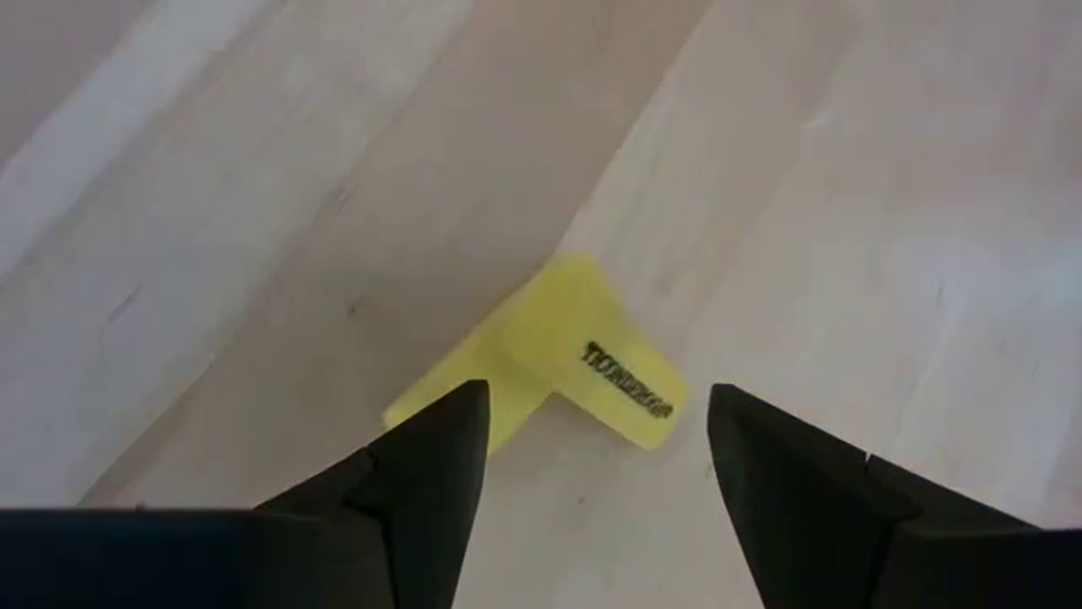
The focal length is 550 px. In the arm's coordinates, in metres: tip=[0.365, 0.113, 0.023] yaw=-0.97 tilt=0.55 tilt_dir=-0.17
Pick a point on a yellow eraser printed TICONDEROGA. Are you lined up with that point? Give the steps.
Yellow eraser printed TICONDEROGA: pixel (558, 344)
Spot straight below the gripper: (568, 398)
Gap right in the picture ≈ -0.004 m
Gap up in the picture ≈ 0.012 m
Picture right, in the arm's axes = (cos(yaw), sin(yaw)) = (cos(-0.97), sin(-0.97)) = (0.565, -0.825)
Picture up, in the arm's axes = (-sin(yaw), cos(yaw)) = (0.825, 0.565)
Move = gap right * picture right + gap up * picture up = -0.004 * (0.565, -0.825) + 0.012 * (0.825, 0.565) = (0.008, 0.010) m
New position = tip + move = (0.365, 0.113) + (0.008, 0.010) = (0.373, 0.123) m
Length of the move = sqrt(0.008^2 + 0.010^2) = 0.013 m
Lined up (within 0.02 m)? 0.013 < 0.02, so yes
